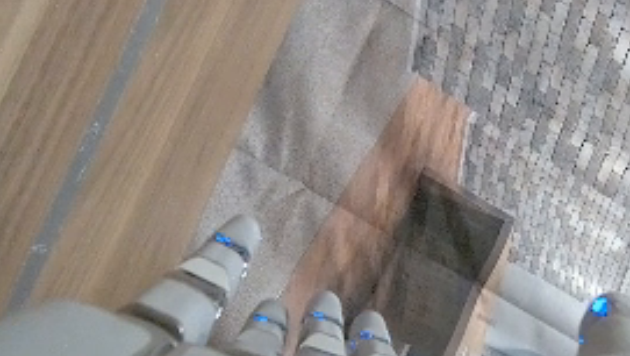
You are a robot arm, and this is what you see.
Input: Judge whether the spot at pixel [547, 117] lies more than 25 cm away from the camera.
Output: Yes.
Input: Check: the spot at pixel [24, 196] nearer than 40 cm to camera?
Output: Yes.
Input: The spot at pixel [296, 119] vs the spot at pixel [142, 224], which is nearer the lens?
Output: The spot at pixel [142, 224].
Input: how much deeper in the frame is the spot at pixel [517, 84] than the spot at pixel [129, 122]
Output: Approx. 26.3 cm.
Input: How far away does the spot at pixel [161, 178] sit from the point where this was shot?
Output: Approx. 41.2 cm.
